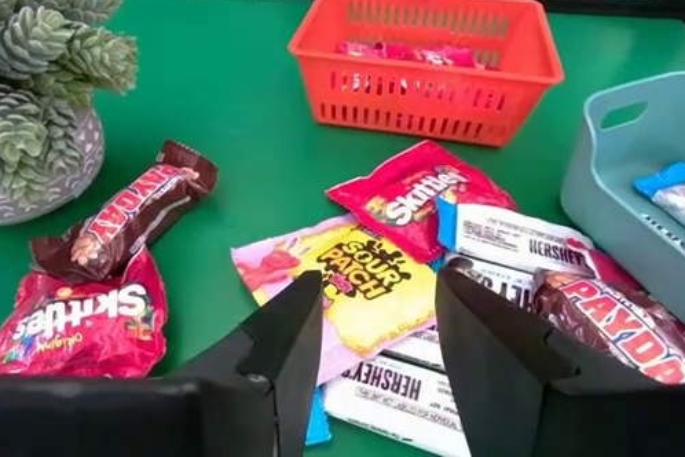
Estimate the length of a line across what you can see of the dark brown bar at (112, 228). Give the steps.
Actual size ≈ 9.5 cm
Endpoints: (51, 275), (207, 158)
Size in pixels = √((207 - 51)² + (275 - 158)²) = 195 px
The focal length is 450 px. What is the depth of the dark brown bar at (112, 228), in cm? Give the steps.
Depth = focal length × actual size / size in pixels = 450 × 9.5 / 195 = 21.9 cm
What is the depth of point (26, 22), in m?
0.159
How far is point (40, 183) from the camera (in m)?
0.186
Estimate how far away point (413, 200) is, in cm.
23.7
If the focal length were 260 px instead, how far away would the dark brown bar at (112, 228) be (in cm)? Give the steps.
Depth = focal length × actual size / size in pixels = 260 × 9.5 / 195 = 12.7 cm
